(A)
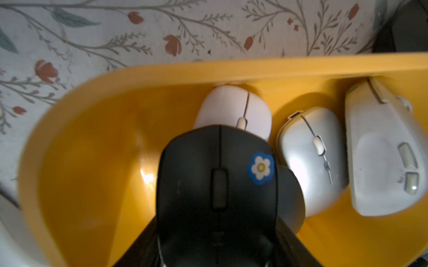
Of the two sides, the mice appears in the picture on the right.
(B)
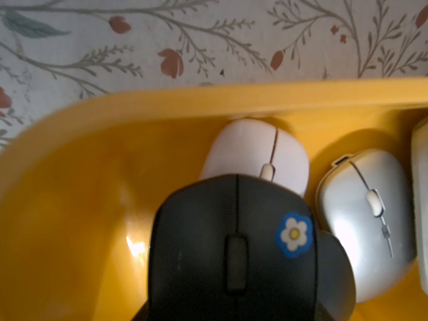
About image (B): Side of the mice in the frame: right.
